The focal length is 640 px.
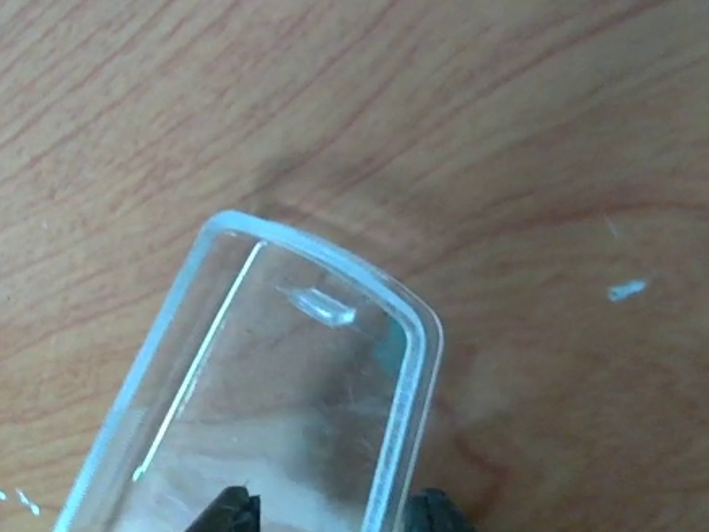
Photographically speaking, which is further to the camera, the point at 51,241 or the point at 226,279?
the point at 51,241

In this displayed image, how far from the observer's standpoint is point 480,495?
91 millimetres

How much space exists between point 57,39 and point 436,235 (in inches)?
3.33

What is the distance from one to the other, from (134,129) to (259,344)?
0.045 metres

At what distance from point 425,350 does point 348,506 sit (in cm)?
3.0

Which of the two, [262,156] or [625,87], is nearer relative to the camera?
[625,87]

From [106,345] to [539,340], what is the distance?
0.084 metres

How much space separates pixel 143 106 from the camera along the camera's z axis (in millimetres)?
113

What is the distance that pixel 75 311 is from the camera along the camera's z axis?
0.127 metres

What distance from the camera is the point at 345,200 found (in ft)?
0.315

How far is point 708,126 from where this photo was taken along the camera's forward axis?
0.074 meters

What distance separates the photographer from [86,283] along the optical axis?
125 millimetres

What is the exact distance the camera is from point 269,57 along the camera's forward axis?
3.92 inches

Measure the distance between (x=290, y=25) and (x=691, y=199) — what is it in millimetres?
61

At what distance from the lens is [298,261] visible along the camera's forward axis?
0.101 meters

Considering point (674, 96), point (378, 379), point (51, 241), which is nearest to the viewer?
point (674, 96)

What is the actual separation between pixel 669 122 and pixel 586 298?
0.023m

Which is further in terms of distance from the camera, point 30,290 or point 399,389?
point 30,290

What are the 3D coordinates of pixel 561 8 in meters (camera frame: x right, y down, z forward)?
(0.025, -0.031, 0.080)

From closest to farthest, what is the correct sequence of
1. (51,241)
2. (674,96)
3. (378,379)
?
(674,96), (378,379), (51,241)

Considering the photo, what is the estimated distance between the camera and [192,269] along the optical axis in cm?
11.1

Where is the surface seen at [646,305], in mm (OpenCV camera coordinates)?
(35, 5, 79)

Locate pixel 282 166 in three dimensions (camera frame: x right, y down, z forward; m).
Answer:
(-0.011, -0.016, 0.101)
